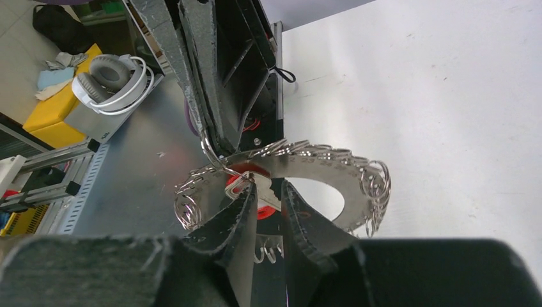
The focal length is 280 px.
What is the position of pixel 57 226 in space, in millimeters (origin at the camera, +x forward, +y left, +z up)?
(593, 466, -154)

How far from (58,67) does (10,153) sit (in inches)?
32.53

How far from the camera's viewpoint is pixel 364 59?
1.726ft

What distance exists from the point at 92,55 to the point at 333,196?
9.009 feet

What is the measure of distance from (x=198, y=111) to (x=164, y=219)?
1.313ft

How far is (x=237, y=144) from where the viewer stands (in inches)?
5.98

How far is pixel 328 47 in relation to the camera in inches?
23.06

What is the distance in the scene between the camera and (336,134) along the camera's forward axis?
45.2 centimetres

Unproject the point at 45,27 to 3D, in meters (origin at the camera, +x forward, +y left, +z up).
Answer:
(2.311, 1.915, 1.087)

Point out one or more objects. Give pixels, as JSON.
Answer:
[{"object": "silver key", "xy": [240, 185]}, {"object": "ring", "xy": [335, 176]}]

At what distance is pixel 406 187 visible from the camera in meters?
0.36

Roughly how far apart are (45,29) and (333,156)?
10.195 ft

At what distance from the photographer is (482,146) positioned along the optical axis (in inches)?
14.02

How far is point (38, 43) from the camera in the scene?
92.10 inches

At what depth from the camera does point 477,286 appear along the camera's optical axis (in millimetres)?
29

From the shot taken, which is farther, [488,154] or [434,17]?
[434,17]

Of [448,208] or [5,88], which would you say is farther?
[5,88]
